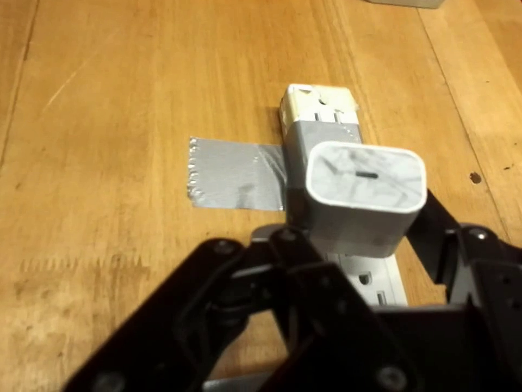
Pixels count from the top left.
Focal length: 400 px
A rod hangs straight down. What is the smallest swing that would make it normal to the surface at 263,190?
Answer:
~1°
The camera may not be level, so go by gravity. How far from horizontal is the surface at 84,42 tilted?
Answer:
~0°
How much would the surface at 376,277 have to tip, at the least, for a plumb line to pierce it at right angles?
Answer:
~1°
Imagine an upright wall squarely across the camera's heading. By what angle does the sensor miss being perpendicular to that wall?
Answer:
~30°
